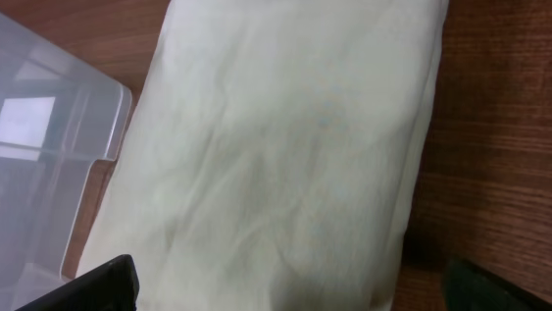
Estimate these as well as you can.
To be in the horizontal centre of the wrist-camera image, the container @ <58, 106> would need to be nudged to the right.
To reach the container @ <58, 106>, the white cloth @ <254, 214> would have to move horizontally in the image, toward the left.
Considering only the image's vertical axis, the way the white cloth @ <254, 214> lies from the container @ <58, 106> is down.
toward the container @ <58, 106>, the camera-relative depth direction for the white cloth @ <254, 214>: farther
